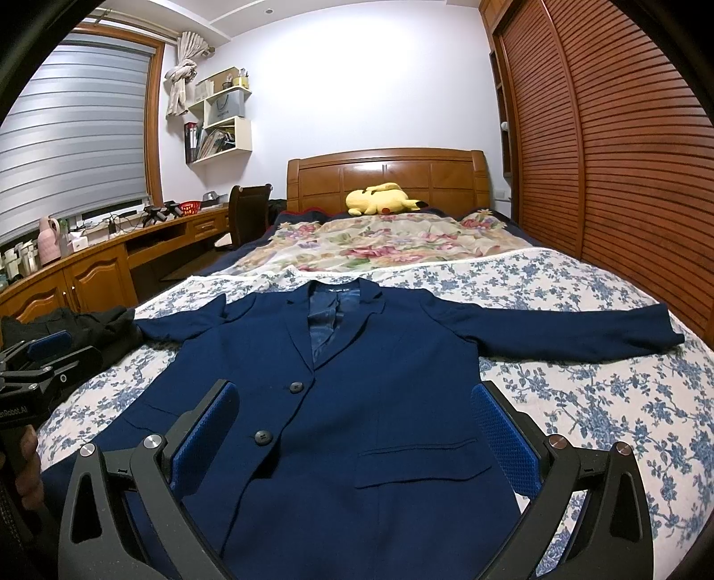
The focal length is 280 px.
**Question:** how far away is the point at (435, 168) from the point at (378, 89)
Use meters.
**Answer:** 0.721 meters

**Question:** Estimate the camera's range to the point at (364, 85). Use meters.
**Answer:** 1.486 meters

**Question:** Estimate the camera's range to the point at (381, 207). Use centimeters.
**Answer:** 151.8 centimeters

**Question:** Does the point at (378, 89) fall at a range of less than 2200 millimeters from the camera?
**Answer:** Yes

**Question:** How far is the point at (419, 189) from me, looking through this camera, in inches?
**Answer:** 64.0 inches

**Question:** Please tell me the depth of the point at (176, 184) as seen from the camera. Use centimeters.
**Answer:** 160.1 centimeters

